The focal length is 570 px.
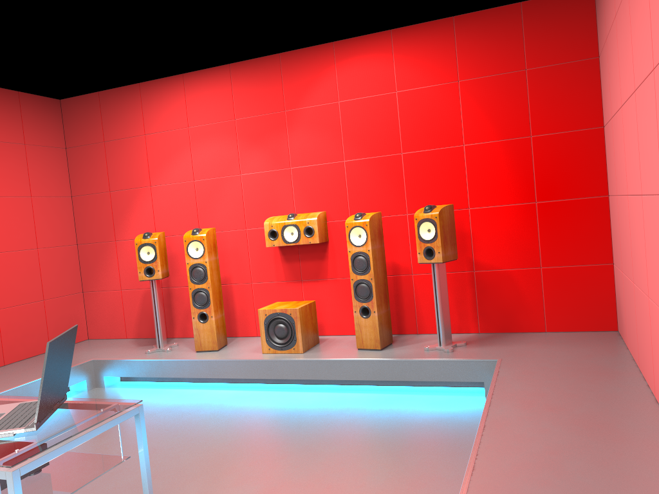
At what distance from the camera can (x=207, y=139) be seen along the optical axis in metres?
5.29

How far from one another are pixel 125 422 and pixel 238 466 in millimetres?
1287

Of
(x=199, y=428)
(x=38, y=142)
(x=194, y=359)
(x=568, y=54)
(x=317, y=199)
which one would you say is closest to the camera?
(x=199, y=428)

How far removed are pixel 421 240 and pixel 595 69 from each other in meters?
1.76

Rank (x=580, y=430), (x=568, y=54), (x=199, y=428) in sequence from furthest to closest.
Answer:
(x=568, y=54) > (x=199, y=428) > (x=580, y=430)

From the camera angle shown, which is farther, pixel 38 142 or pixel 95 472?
pixel 38 142

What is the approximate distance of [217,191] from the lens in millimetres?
5296

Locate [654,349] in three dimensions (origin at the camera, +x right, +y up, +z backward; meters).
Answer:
(1.55, -0.49, -2.72)

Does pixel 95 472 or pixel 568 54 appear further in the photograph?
pixel 568 54

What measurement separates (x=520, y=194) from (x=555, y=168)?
1.01ft

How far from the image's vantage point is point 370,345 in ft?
14.2

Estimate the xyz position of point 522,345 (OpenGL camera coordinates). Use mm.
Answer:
(1369, -702, -4054)

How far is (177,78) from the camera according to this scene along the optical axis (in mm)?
5349

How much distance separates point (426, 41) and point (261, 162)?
1.73 m

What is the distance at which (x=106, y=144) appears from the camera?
5.70 meters

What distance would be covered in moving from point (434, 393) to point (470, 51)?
2.60 meters

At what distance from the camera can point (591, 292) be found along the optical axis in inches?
167

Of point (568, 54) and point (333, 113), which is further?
point (333, 113)

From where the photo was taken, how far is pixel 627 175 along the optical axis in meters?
3.19

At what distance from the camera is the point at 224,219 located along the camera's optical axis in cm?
530

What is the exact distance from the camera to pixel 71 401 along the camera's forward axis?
2152 millimetres

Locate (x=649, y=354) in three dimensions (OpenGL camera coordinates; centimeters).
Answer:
(162, -55, -290)

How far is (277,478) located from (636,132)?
246cm
